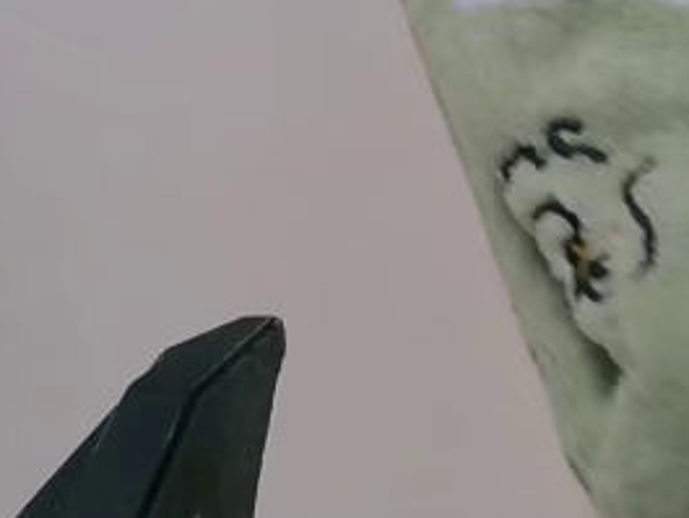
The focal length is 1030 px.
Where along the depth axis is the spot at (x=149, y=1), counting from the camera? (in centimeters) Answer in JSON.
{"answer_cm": 30.2}

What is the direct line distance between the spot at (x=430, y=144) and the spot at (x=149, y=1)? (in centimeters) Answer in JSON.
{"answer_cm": 10.3}

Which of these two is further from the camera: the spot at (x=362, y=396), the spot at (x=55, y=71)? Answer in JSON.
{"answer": "spot at (x=55, y=71)"}

